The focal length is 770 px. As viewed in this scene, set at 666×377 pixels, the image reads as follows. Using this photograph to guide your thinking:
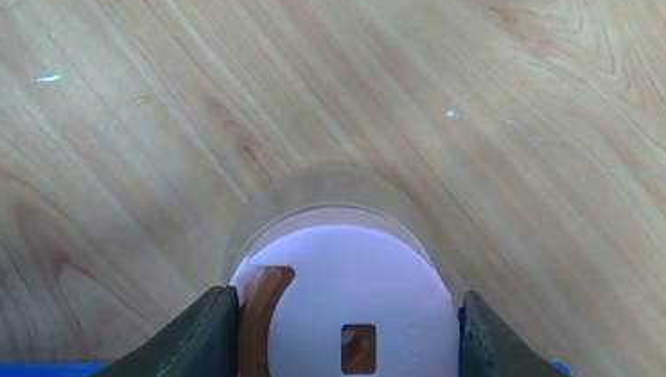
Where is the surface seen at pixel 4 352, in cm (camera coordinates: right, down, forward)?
(-10.3, 5.2, 24.7)

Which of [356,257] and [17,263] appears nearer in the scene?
[356,257]

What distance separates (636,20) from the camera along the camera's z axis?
0.251 meters

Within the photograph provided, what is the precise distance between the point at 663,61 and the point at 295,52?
0.122 meters

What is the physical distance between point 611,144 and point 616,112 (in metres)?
0.011

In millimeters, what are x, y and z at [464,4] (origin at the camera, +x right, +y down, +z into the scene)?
(43, -59, 247)

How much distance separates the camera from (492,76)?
0.249 m

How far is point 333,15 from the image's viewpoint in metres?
0.246

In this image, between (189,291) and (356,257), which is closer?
(356,257)

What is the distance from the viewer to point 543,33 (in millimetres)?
249

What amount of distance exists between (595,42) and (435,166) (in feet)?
0.220

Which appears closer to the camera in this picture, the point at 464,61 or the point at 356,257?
the point at 356,257

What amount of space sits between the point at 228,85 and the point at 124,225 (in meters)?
0.055

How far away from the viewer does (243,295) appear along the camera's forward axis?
141mm

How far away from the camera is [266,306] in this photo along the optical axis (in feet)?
0.462

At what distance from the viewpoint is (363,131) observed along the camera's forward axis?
0.249 meters

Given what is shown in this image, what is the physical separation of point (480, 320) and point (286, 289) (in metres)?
0.037

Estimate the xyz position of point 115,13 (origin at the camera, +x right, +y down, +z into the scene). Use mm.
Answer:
(-66, -54, 242)

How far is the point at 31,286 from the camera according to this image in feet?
0.808

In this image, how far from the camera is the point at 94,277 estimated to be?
0.247 m

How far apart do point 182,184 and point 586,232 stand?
5.25 inches
